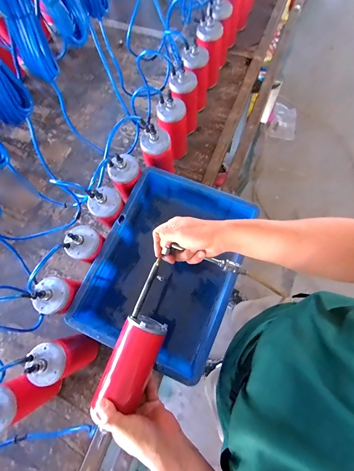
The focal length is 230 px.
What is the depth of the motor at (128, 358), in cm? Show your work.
Edges: (152, 318), (116, 407)
Actual size ~ 16.8 cm
Size in the image = sqrt((152 - 116)**2 + (407 - 318)**2) = 96 px
Depth = focal length * actual size / size in the image = 230 * 16.8 / 96 = 40.2 cm
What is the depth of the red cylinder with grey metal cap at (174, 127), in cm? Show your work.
Edges: (170, 95), (175, 159)
Actual size ~ 18.1 cm
Size in the image = sqrt((175 - 170)**2 + (159 - 95)**2) = 64 px
Depth = focal length * actual size / size in the image = 230 * 18.1 / 64 = 65.0 cm
